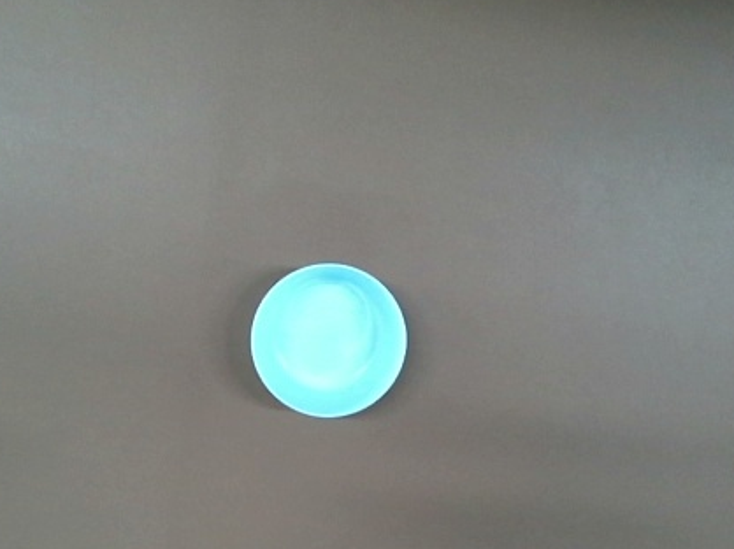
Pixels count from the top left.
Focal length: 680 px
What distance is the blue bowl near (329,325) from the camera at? 56.2 centimeters
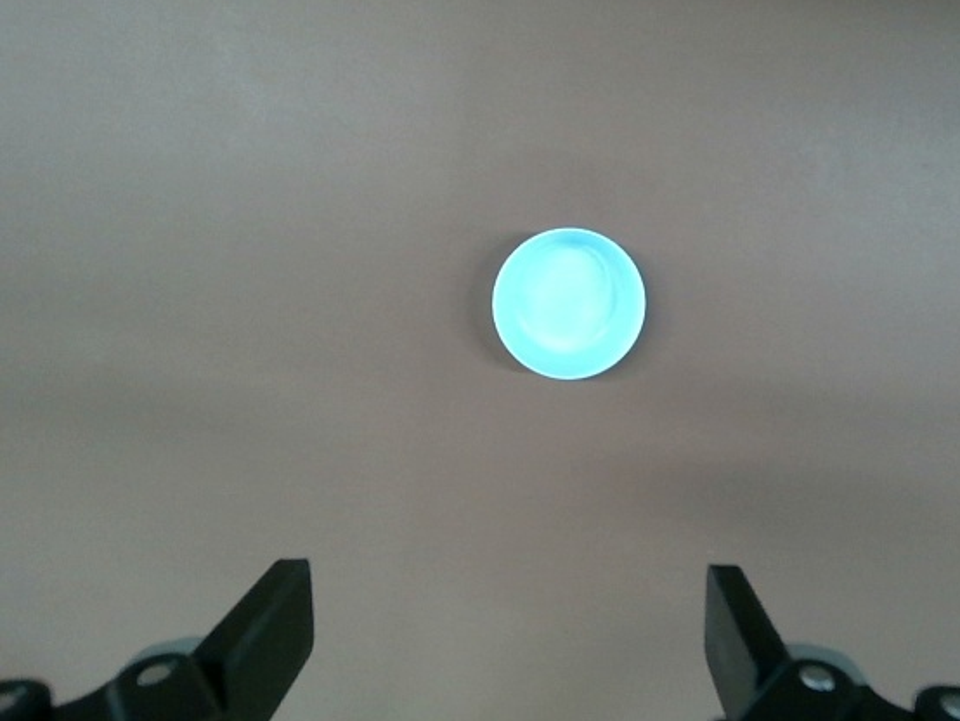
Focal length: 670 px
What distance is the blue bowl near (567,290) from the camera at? 56.6 centimeters
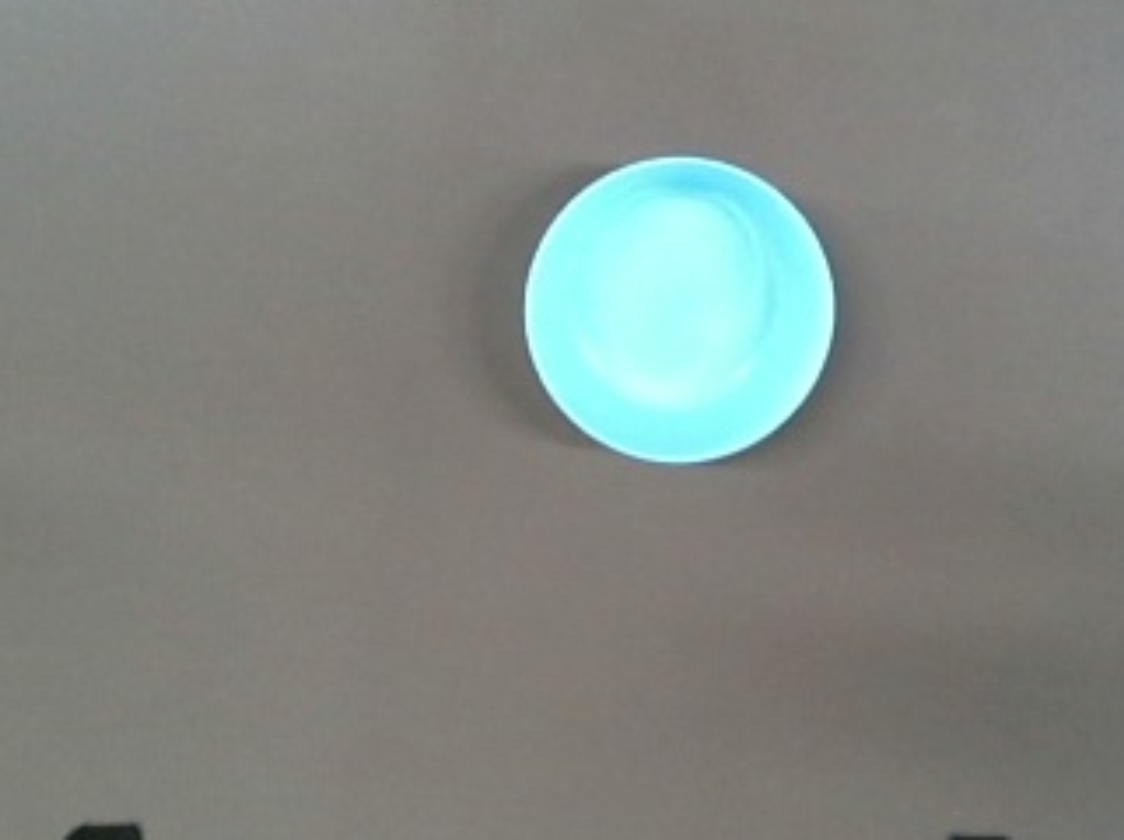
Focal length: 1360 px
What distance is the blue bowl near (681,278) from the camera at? 56.4 centimeters
